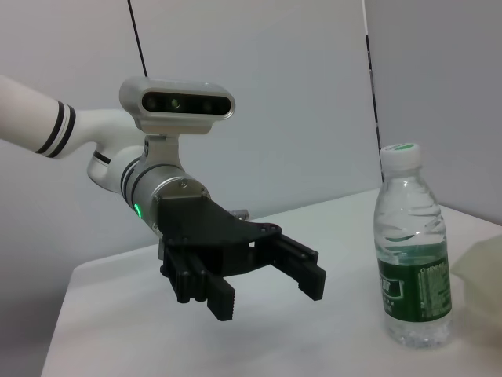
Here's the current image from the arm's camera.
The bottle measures six centimetres across.
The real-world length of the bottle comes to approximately eighteen centimetres.
